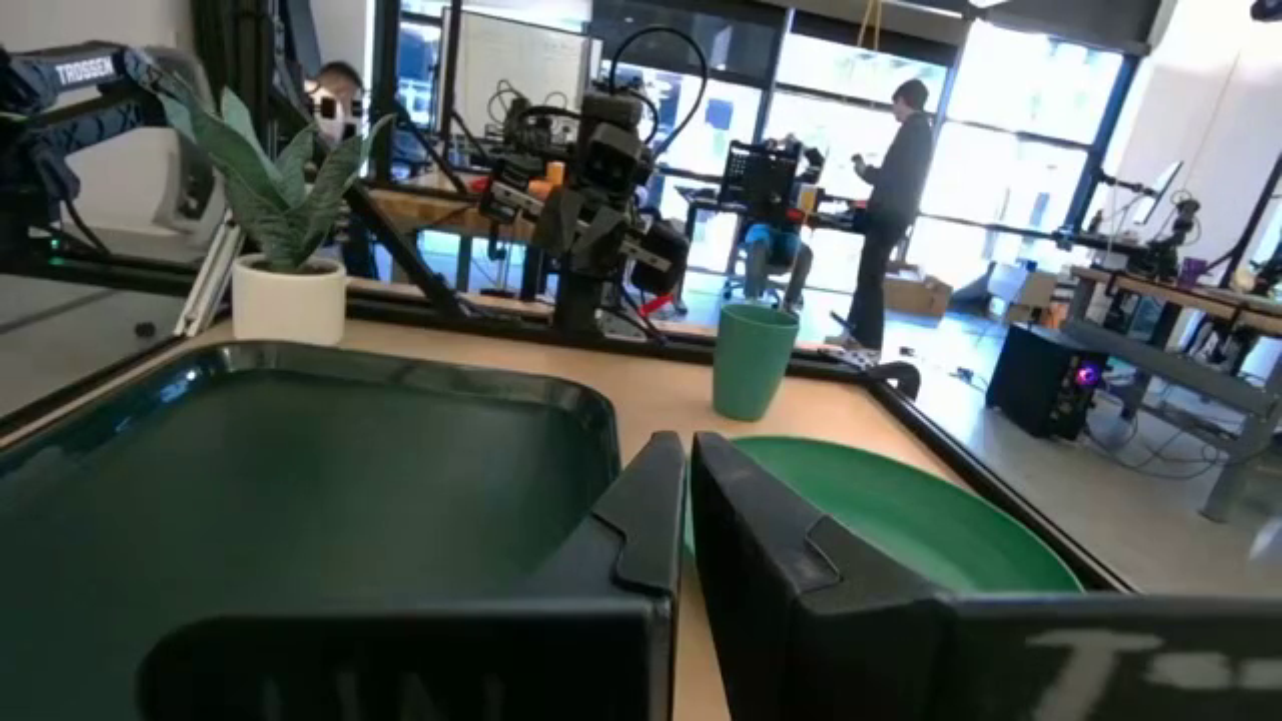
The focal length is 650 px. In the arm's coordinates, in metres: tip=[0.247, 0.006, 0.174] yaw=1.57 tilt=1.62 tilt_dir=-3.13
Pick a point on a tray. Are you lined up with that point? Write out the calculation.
Tray: pixel (301, 461)
Going straight down, the gripper lands: below the image
Error right in the image ~ -0.214 m
Error up in the image ~ 0.309 m
Image right, in the arm's axes = (cos(yaw), sin(yaw)) = (cos(1.57), sin(1.57)) = (0.001, 1.000)
Image up, in the arm's axes = (-sin(yaw), cos(yaw)) = (-1.000, 0.001)
Move = error right * image right + error up * image up = -0.214 * (0.001, 1.000) + 0.309 * (-1.000, 0.001) = (-0.309, -0.214) m
New position = tip + move = (0.247, 0.006) + (-0.309, -0.214) = (-0.062, -0.208) m
Distance to move = sqrt((-0.309)**2 + (-0.214)**2) = 0.376 m
Lined up (within 0.02 m)? 0.376 >= 0.02, so no
